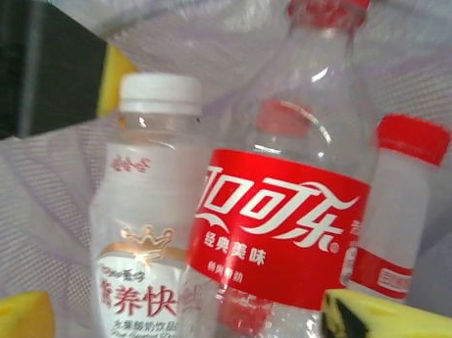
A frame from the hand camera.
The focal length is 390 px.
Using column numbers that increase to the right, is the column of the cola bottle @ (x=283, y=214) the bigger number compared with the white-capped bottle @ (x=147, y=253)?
yes

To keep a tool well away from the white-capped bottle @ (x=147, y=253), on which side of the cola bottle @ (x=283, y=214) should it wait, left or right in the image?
right

